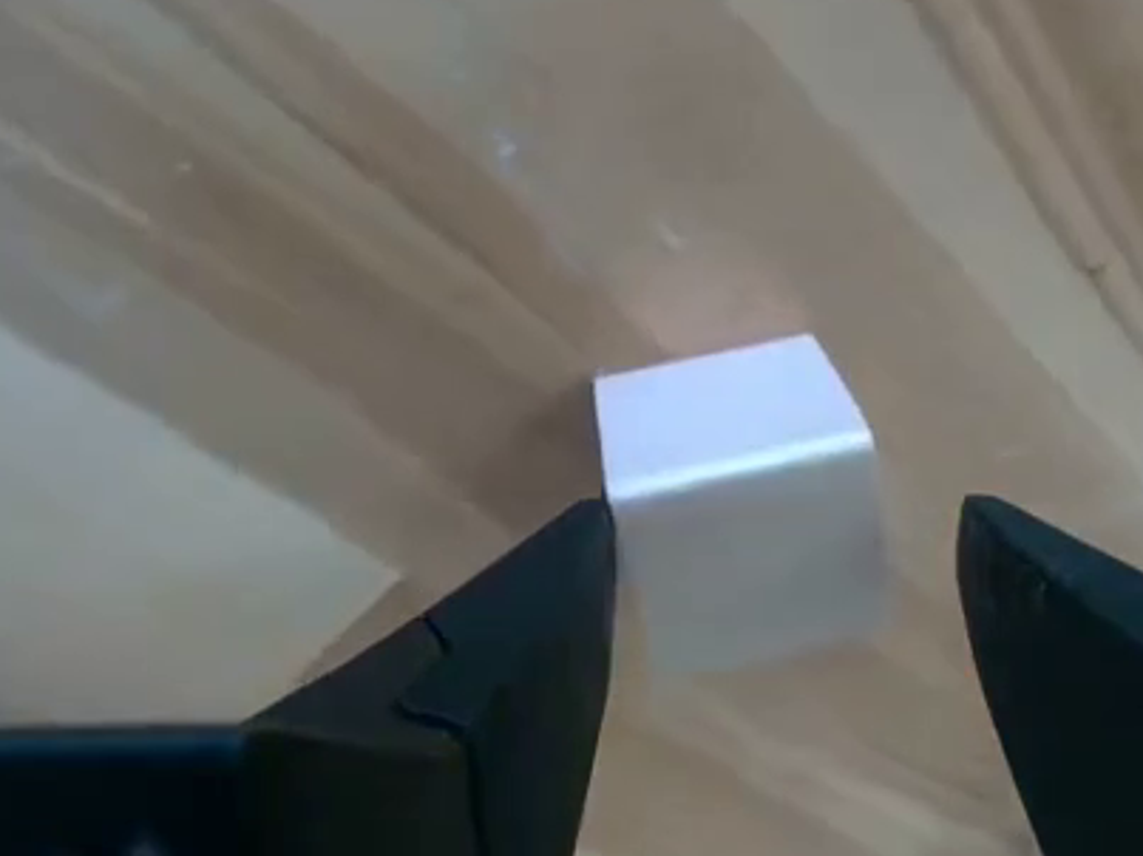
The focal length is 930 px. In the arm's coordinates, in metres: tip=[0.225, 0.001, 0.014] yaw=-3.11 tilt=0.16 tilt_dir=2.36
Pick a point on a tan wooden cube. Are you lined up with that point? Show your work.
Tan wooden cube: at (736, 497)
Where the gripper would land: (800, 534)
Error right in the picture: about -0.008 m
Error up in the picture: about 0.008 m
Picture right, in the arm's axes = (cos(yaw), sin(yaw)) = (cos(-3.11), sin(-3.11)) = (-1.000, -0.032)
Picture up, in the arm's axes = (-sin(yaw), cos(yaw)) = (0.032, -1.000)
Move = error right * picture right + error up * picture up = -0.008 * (-1.000, -0.032) + 0.008 * (0.032, -1.000) = (0.008, -0.008) m
Goal = tip + move = (0.225, 0.001) + (0.008, -0.008) = (0.233, -0.007) m
Distance to move = sqrt(0.008^2 + (-0.008)^2) = 0.011 m
Lined up (within 0.02 m)? 0.011 < 0.02, so yes
